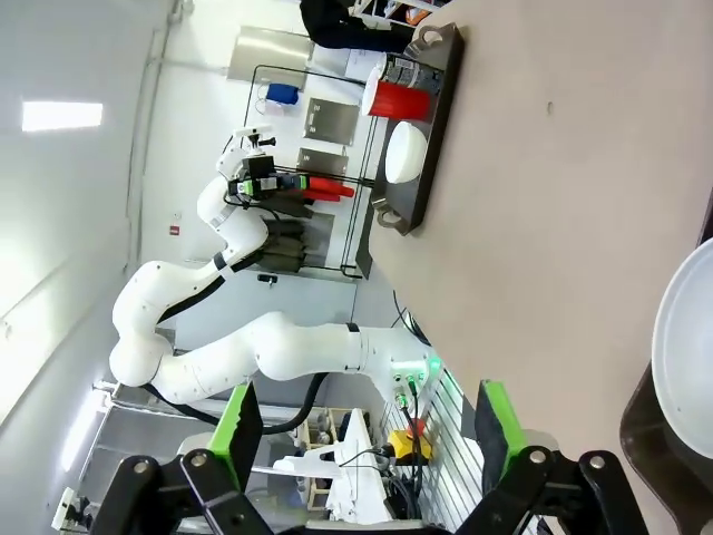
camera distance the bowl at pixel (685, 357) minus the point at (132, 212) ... -3.30 m
